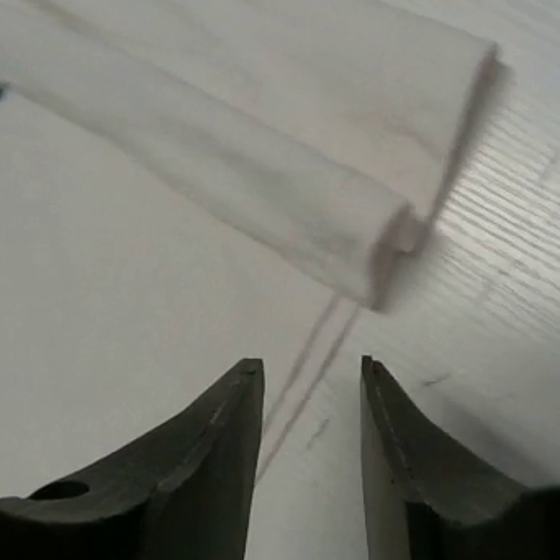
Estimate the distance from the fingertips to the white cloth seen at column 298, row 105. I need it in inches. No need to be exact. 4
